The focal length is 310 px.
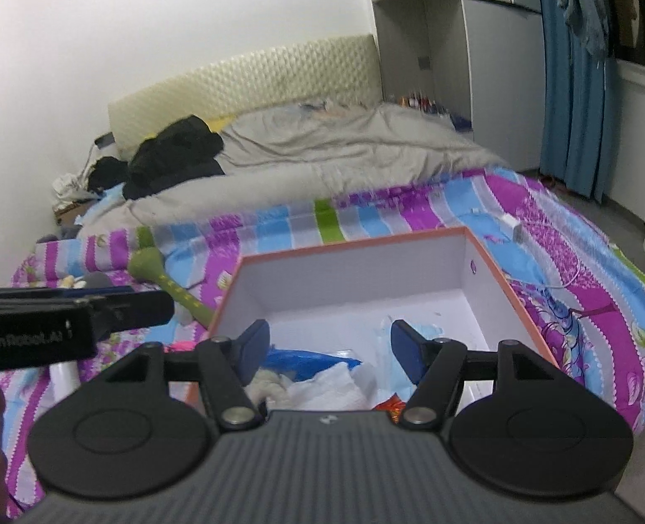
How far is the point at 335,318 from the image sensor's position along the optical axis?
476 mm

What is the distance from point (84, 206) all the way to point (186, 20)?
135.7 centimetres

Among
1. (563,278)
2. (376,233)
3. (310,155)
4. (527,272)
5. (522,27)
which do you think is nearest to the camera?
(563,278)

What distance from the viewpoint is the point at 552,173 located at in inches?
69.80

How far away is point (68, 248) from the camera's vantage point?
2.388ft

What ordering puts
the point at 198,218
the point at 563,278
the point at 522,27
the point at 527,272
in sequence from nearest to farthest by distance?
1. the point at 563,278
2. the point at 527,272
3. the point at 198,218
4. the point at 522,27

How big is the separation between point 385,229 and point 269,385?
0.442 metres

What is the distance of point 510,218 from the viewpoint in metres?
0.541

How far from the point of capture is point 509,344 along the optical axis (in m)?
0.087

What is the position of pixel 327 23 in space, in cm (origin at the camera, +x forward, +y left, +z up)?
(158.9, -2.1, 155.9)

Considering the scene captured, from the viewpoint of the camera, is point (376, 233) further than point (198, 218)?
No

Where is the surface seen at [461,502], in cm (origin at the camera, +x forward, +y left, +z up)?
(3.6, -2.3, -4.0)

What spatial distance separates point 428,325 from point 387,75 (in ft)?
6.328

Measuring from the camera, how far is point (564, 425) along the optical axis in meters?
0.046

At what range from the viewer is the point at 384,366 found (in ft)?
1.145

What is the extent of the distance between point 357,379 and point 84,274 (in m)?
0.846

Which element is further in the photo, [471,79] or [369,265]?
[471,79]

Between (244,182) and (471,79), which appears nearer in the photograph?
(244,182)

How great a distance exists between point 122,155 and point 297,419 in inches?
90.97

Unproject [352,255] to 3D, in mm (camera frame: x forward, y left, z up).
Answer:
(443, -42, 10)

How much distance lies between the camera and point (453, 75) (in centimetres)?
158.6

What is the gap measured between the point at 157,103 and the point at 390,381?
6.857ft

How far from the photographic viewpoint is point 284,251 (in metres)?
0.448
